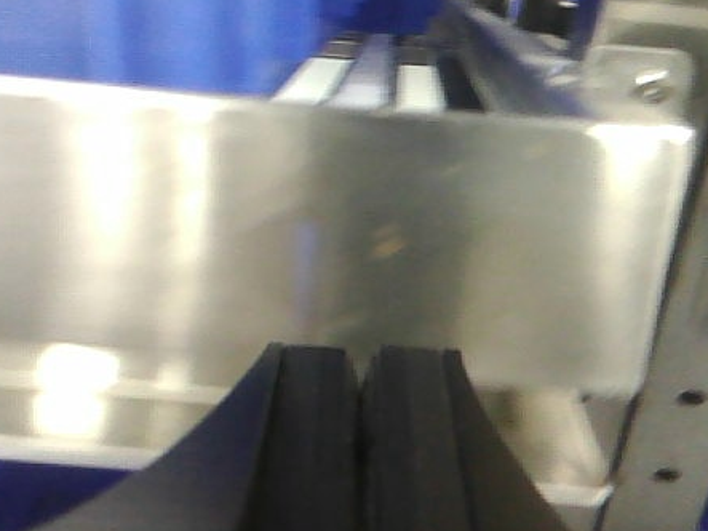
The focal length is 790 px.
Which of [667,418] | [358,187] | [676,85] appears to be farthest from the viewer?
[667,418]

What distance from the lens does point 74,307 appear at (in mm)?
196

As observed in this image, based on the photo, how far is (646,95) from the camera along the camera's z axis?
0.30 metres

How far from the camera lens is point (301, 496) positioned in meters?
0.08

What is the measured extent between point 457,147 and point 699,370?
9.40 inches

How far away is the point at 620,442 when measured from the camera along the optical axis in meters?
0.39

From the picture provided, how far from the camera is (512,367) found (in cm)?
20.0

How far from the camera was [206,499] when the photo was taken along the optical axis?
7.5 cm

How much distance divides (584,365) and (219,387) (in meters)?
0.09

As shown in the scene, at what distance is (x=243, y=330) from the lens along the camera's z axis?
7.74 inches

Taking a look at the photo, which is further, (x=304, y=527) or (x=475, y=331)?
(x=475, y=331)

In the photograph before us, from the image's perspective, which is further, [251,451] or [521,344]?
[521,344]

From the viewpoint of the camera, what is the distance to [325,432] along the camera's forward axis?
94 mm

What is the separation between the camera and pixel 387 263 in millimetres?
190

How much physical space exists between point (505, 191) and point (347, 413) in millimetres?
100

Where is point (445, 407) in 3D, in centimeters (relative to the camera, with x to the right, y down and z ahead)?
(1.1, 1.8, 10.0)

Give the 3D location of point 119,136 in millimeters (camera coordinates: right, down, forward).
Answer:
(-54, -30, 179)

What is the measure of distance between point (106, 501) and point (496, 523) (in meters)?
0.04

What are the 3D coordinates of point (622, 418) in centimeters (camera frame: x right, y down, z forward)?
(12.9, 7.3, 38.5)

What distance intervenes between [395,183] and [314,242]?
0.02m

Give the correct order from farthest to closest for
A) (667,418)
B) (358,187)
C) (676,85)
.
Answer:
1. (667,418)
2. (676,85)
3. (358,187)

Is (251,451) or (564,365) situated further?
(564,365)

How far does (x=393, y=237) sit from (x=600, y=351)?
0.06 metres
